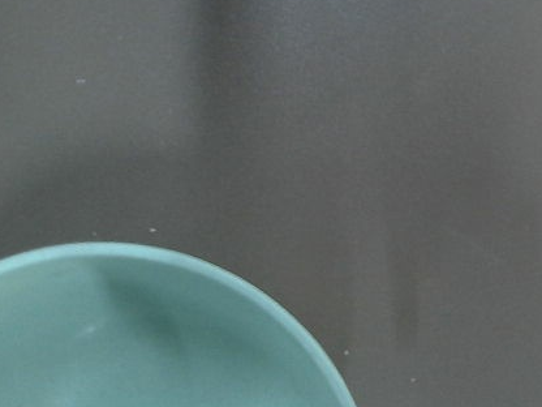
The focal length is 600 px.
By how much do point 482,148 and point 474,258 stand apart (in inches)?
1.52

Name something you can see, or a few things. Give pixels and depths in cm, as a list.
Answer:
- close pale mint-green round bowl [130,388]: 20.3 cm

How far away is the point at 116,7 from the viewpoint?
0.207 m

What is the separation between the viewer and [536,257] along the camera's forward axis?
0.203 m

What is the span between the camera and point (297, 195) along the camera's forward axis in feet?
0.674

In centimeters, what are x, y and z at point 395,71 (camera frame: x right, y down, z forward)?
(4.3, -4.6, 20.4)

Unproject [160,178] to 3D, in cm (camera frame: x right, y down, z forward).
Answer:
(-3.7, -0.9, 20.7)

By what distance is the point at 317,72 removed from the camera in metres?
0.205

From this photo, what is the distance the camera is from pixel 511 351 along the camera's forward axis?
8.01 inches

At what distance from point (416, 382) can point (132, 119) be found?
13.1cm

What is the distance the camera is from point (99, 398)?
20.3 cm

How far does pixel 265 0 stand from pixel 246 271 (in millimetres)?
93

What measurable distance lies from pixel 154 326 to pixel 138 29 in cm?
9.9

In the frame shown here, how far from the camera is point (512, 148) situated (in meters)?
0.203

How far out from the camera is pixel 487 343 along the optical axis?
204 mm
